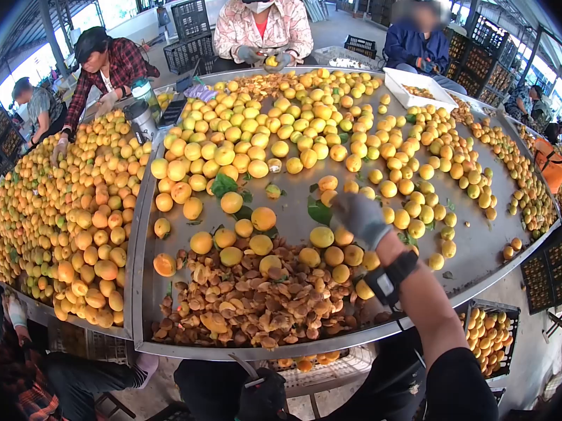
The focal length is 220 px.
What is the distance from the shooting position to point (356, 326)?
382 mm

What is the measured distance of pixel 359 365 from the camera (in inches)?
20.08

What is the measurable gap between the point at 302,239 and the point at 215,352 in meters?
0.312

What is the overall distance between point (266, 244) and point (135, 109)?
1.787 feet

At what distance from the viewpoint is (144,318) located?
14.16 inches

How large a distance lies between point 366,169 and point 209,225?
470mm

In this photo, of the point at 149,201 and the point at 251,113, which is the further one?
the point at 251,113

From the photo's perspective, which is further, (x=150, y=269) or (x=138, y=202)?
(x=138, y=202)

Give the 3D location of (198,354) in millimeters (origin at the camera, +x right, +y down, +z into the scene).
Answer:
(-159, 278, 325)

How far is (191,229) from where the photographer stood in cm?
51.0

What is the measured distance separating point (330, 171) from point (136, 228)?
555mm

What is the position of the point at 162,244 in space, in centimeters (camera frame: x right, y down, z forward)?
(-31.3, 9.0, 50.3)

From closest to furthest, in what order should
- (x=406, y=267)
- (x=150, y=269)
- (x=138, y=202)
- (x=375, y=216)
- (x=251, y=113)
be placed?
1. (x=406, y=267)
2. (x=375, y=216)
3. (x=150, y=269)
4. (x=138, y=202)
5. (x=251, y=113)

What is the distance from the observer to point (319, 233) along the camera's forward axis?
17.88 inches

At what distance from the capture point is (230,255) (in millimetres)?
442

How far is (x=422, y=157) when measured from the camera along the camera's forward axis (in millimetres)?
644

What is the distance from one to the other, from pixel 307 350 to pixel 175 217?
0.450m

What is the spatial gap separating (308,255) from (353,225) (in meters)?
0.119

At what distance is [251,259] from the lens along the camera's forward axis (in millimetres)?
444

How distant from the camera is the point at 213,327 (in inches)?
14.20

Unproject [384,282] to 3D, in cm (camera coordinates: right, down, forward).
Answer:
(16.2, 11.3, 29.9)

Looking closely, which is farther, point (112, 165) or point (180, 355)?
point (112, 165)

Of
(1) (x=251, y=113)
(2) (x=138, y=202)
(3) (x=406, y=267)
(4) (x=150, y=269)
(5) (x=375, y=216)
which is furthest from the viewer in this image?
(1) (x=251, y=113)
